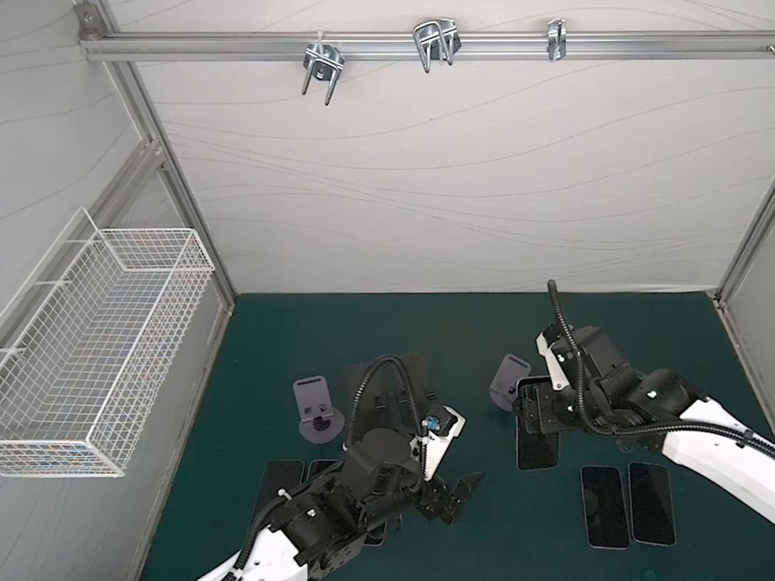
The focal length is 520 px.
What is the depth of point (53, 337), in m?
0.69
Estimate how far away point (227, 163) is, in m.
1.00
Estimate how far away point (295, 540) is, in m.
0.54
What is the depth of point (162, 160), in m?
0.95
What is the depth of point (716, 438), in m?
0.51
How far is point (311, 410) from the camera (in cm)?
96.2
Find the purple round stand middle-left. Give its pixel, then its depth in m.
(319, 418), 0.975 m
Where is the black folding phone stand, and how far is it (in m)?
(363, 381), 0.960 m
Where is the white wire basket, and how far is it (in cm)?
(72, 376), 69.8 cm
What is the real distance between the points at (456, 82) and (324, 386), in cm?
58.2
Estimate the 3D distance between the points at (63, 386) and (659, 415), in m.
0.74
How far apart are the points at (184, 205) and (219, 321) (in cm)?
29.8
